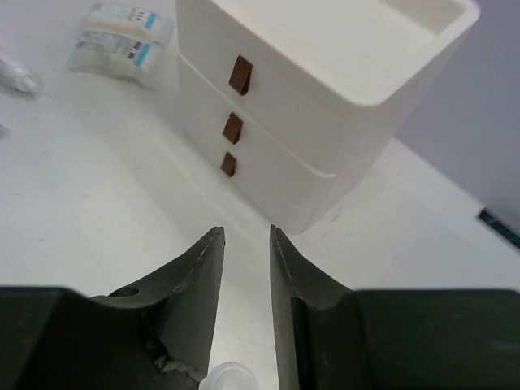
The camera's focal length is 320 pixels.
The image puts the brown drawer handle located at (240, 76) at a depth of 327mm.
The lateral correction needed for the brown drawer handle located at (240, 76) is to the left.
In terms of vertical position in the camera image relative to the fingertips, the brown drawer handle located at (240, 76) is further up.
